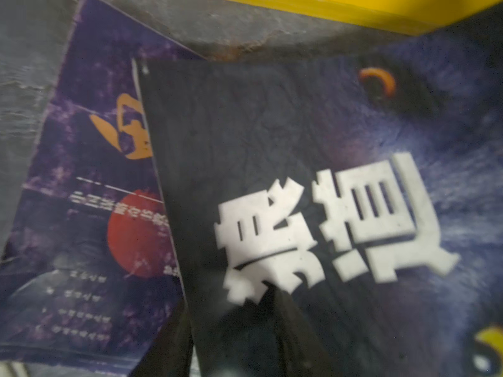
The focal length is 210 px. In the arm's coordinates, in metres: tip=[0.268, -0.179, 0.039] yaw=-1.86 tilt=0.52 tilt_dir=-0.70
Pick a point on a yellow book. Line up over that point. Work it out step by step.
Yellow book: at (411, 17)
Where the gripper would land: (229, 308)
Error right in the image ≈ 0.121 m
Error up in the image ≈ 0.151 m
Image right, in the arm's axes = (cos(yaw), sin(yaw)) = (cos(-1.86), sin(-1.86)) = (-0.285, -0.958)
Image up, in the arm's axes = (-sin(yaw), cos(yaw)) = (0.958, -0.285)
Move = error right · image right + error up · image up = 0.121 · (-0.285, -0.958) + 0.151 · (0.958, -0.285) = (0.110, -0.159) m
New position = tip + move = (0.268, -0.179) + (0.110, -0.159) = (0.378, -0.338) m
Distance to move = √(0.110² + (-0.159)²) = 0.193 m
Already lined up (within 0.02 m)? 0.193 ≥ 0.02, so no
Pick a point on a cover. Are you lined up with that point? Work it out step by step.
Cover: at (344, 172)
Where the gripper would land: (229, 308)
Error right in the image ≈ 0.053 m
Error up in the image ≈ 0.056 m
Image right, in the arm's axes = (cos(yaw), sin(yaw)) = (cos(-1.86), sin(-1.86)) = (-0.285, -0.958)
Image up, in the arm's axes = (-sin(yaw), cos(yaw)) = (0.958, -0.285)
Move = error right · image right + error up · image up = 0.053 · (-0.285, -0.958) + 0.056 · (0.958, -0.285) = (0.039, -0.067) m
New position = tip + move = (0.268, -0.179) + (0.039, -0.067) = (0.307, -0.246) m
Distance to move = √(0.039² + (-0.067)²) = 0.078 m
Lined up (within 0.02 m)? 0.078 ≥ 0.02, so no
